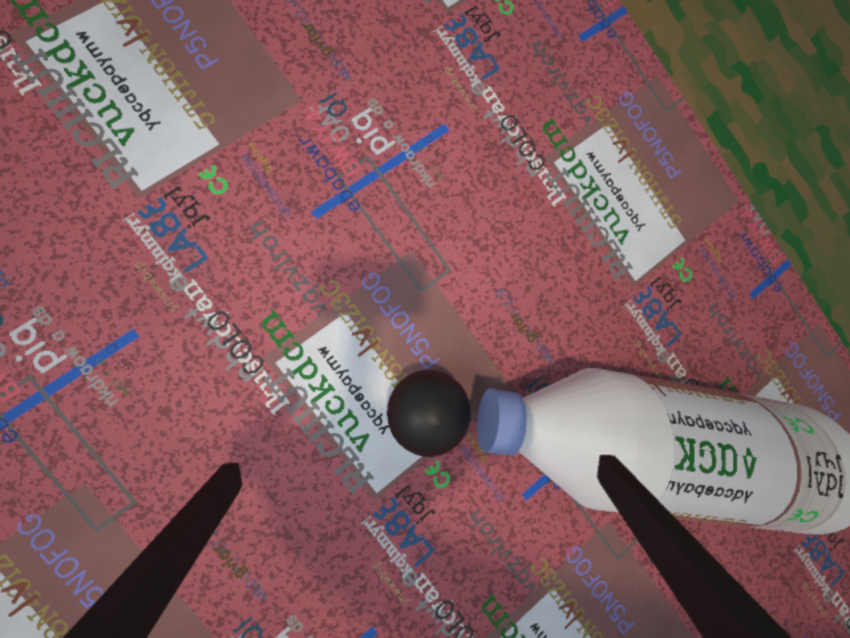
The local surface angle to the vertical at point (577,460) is 54 degrees.
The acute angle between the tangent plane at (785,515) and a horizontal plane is 32 degrees.
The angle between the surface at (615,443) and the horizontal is 32 degrees.
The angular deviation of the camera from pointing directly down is 9 degrees.
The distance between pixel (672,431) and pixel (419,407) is 11 centimetres.
